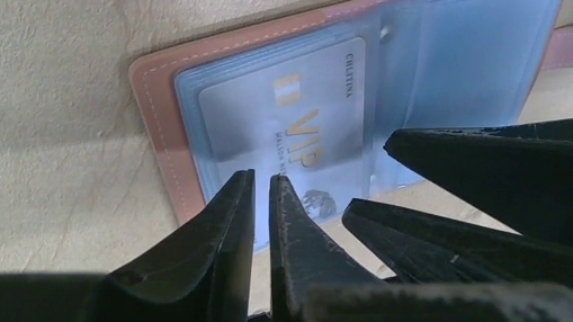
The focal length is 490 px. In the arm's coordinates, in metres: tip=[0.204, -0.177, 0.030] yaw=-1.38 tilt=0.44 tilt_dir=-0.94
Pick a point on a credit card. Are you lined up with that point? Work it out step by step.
Credit card: at (281, 110)
Where the gripper would land: (242, 145)
Gap right in the image: about 0.014 m
Gap up in the image: about 0.010 m
Image right, in the arm's axes = (cos(yaw), sin(yaw)) = (cos(-1.38), sin(-1.38)) = (0.190, -0.982)
Image up, in the arm's axes = (-sin(yaw), cos(yaw)) = (0.982, 0.190)
Move = gap right * image right + gap up * image up = 0.014 * (0.190, -0.982) + 0.010 * (0.982, 0.190) = (0.012, -0.012) m
New position = tip + move = (0.204, -0.177) + (0.012, -0.012) = (0.216, -0.189) m
Length of the move = sqrt(0.012^2 + (-0.012)^2) = 0.017 m
Lined up (within 0.02 m)? 0.017 < 0.02, so yes
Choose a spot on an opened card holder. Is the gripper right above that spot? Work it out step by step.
Opened card holder: at (155, 123)
Where the gripper would land: (242, 145)
Gap right in the image: about -0.026 m
Gap up in the image: about 0.015 m
Image right, in the arm's axes = (cos(yaw), sin(yaw)) = (cos(-1.38), sin(-1.38)) = (0.190, -0.982)
Image up, in the arm's axes = (-sin(yaw), cos(yaw)) = (0.982, 0.190)
Move = gap right * image right + gap up * image up = -0.026 * (0.190, -0.982) + 0.015 * (0.982, 0.190) = (0.010, 0.028) m
New position = tip + move = (0.204, -0.177) + (0.010, 0.028) = (0.214, -0.149) m
Length of the move = sqrt(0.010^2 + 0.028^2) = 0.030 m
Lined up (within 0.02 m)? 0.030 >= 0.02, so no
